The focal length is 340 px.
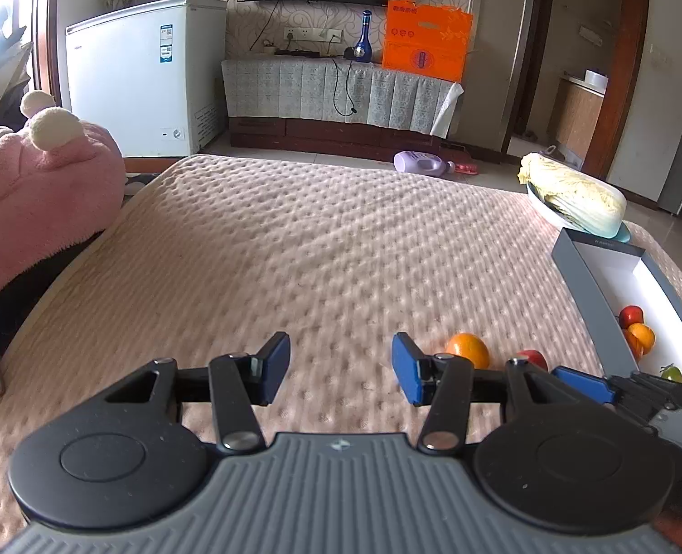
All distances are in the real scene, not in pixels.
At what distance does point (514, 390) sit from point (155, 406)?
0.299ft

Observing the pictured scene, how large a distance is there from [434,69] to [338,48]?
2.162ft

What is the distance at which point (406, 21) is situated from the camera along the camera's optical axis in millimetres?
1237

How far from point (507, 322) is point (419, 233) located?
0.147m

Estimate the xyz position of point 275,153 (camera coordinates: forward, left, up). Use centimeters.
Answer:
(171.8, 35.3, 66.4)

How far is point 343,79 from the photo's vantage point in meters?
1.459

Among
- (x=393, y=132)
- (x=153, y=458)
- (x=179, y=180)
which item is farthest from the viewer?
(x=393, y=132)

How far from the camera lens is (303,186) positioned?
44.2 centimetres

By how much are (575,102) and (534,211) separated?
123.88 inches

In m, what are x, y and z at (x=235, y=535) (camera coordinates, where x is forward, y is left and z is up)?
(0.039, 0.016, -0.040)

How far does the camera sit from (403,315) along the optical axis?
282mm

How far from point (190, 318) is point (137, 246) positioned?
12.7 cm

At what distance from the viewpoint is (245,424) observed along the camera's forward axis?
2.65 inches

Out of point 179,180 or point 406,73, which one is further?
point 406,73

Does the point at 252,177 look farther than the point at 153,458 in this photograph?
Yes

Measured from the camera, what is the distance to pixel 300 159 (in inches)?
66.01

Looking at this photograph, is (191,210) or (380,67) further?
(380,67)

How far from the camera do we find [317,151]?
5.651 feet

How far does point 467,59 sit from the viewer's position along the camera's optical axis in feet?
5.343

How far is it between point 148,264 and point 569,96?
3.712m

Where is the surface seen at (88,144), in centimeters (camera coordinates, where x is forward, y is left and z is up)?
(25.8, 26.3, 13.3)

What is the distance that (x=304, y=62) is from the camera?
4.659 ft

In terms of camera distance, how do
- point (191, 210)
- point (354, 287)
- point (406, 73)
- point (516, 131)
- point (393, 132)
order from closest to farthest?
1. point (354, 287)
2. point (191, 210)
3. point (406, 73)
4. point (393, 132)
5. point (516, 131)
